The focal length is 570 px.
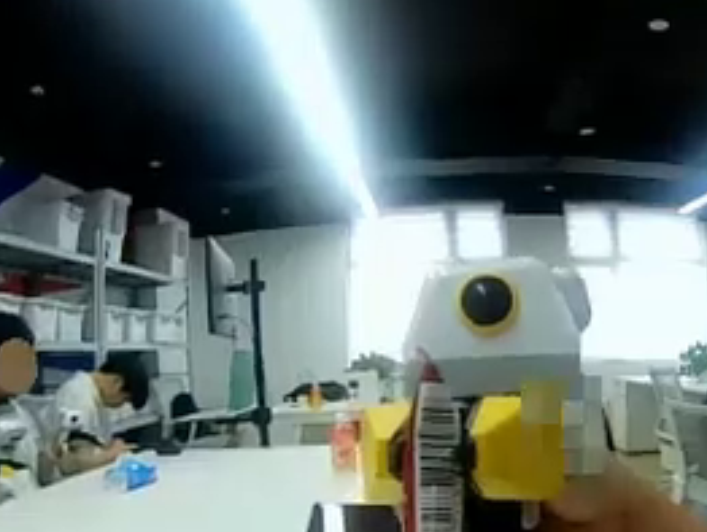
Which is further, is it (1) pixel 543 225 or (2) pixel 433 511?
(1) pixel 543 225

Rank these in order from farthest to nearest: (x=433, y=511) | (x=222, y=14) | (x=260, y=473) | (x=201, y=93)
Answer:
(x=201, y=93) → (x=222, y=14) → (x=260, y=473) → (x=433, y=511)

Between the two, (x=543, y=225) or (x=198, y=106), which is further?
(x=543, y=225)

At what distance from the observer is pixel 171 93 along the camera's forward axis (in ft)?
10.908

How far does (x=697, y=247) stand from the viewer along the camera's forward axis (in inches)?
182.82

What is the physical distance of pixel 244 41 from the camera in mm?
2934

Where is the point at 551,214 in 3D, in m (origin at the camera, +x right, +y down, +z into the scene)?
(1.794, -0.527, 5.073)

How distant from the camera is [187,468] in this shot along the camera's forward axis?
1.607 m

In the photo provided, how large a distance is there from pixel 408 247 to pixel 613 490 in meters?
4.973

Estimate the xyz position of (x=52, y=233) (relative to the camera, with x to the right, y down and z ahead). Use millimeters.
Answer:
(-1888, -310, 3248)

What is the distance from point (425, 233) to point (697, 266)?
2559 millimetres

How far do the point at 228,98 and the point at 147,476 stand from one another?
267.4 centimetres

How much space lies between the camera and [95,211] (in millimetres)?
3753

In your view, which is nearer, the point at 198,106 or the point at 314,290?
the point at 198,106

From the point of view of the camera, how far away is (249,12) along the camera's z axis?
2.671m

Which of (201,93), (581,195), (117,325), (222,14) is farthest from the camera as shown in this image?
(581,195)

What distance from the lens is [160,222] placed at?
15.080ft

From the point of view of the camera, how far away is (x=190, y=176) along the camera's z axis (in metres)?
4.652

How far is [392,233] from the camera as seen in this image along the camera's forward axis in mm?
5247

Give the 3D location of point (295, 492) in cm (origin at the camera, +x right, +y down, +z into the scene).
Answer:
(-14.3, 50.6, 122.6)

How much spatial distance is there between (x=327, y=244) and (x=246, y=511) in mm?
4251

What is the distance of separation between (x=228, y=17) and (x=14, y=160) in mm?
2035

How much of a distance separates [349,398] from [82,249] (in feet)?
7.041
